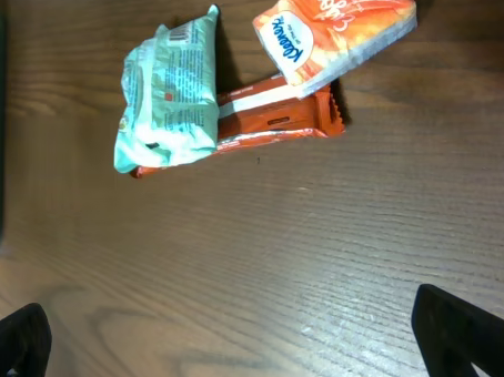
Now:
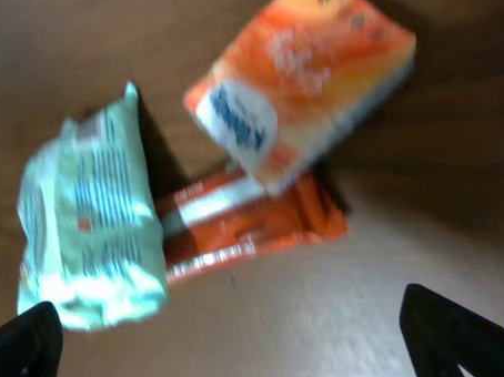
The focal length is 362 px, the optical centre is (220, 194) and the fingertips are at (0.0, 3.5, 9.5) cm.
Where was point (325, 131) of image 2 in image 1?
[343, 58]
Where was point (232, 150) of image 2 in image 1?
[279, 61]
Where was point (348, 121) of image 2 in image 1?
[360, 54]
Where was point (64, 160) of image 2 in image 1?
[160, 50]
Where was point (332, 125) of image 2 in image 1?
[348, 55]
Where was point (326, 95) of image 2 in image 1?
[348, 33]
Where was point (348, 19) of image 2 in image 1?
out of view
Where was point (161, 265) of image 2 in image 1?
[215, 133]
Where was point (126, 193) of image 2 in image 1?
[199, 82]
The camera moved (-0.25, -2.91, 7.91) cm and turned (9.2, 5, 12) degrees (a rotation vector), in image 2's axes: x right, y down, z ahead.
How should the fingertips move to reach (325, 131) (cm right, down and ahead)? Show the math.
Same point in image 1: (343, 58)
Lens distortion: small
Without the rotation = (343, 58) rotated by (-9.2, -5, -12) degrees = (281, 105)
Disparity in x = 281 - 325 = -44 px
Pixels from centre = 281 - 220 = 61 px
Depth = (focal length × move right - pixels from centre × move ahead) / disparity = (362 × (-0.25) - 61 × 7.91) / (-44) = (-90.5 - 482.51) / (-44) = -573.01 / (-44) = 13.0 cm
Right of the camera = (x - centre x) × depth / focal length = (325 - 220) × 13.0 / 362 = 3.8 cm
Down from the camera = (y - centre y) × depth / focal length = (131 - 194) × 13.0 / 362 = -2.3 cm
From the fingertips = (right, down, depth) - fingertips = (3.8, -2.3, 13.0) - (0.0, 3.5, 9.5) = (3.8, -5.8, 3.5) cm
Between the fingers? no
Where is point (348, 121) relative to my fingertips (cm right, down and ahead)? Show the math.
Same point in image 1: (360, 54)
Lens distortion: small
Without the rotation = (360, 54) rotated by (-9.2, -5, -12) degrees = (295, 99)
Disparity in x = 295 - 348 = -53 px
Pixels from centre = 295 - 220 = 75 px
Depth = (focal length × move right - pixels from centre × move ahead) / disparity = (362 × (-0.25) - 75 × 7.91) / (-53) = (-90.5 - 593.25) / (-53) = -683.75 / (-53) = 12.9 cm
Right of the camera = (x - centre x) × depth / focal length = (348 - 220) × 12.9 / 362 = 4.6 cm
Down from the camera = (y - centre y) × depth / focal length = (121 - 194) × 12.9 / 362 = -2.6 cm
From the fingertips = (right, down, depth) - fingertips = (4.6, -2.6, 12.9) - (0.0, 3.5, 9.5) = (4.6, -6.1, 3.4) cm
Between the fingers? no
